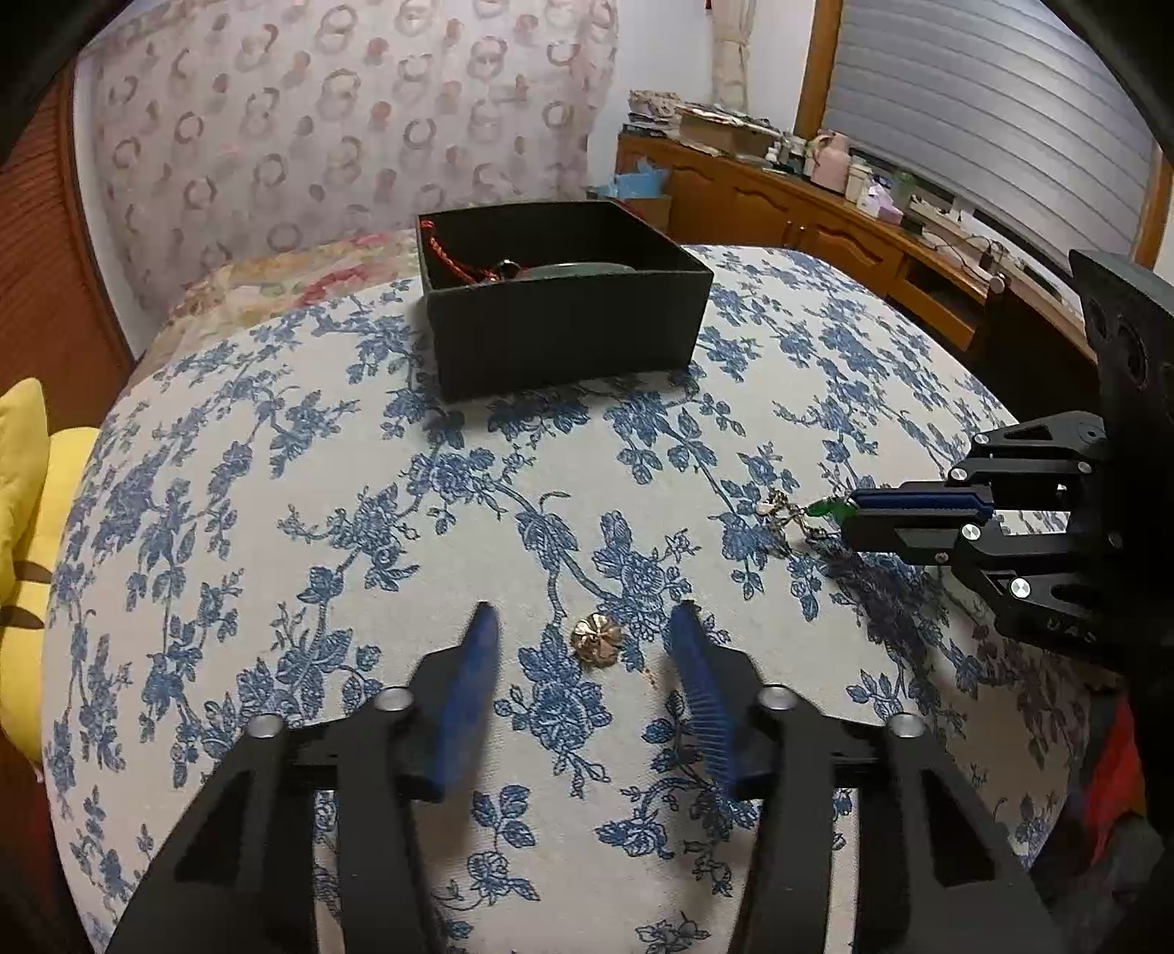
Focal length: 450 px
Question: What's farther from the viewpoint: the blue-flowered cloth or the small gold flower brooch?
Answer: The blue-flowered cloth.

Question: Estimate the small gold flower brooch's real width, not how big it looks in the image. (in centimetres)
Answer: 1.6cm.

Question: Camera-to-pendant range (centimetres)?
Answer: 15.0cm.

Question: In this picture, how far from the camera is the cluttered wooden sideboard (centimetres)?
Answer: 101.8cm.

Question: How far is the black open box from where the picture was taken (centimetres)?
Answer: 18.4cm.

